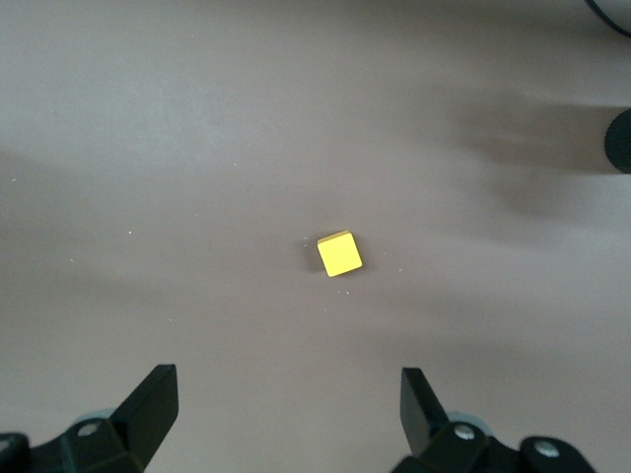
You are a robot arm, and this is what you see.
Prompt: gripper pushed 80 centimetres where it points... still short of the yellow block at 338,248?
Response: no

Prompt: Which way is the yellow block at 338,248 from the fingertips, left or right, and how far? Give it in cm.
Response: Probably 4.3 centimetres right.

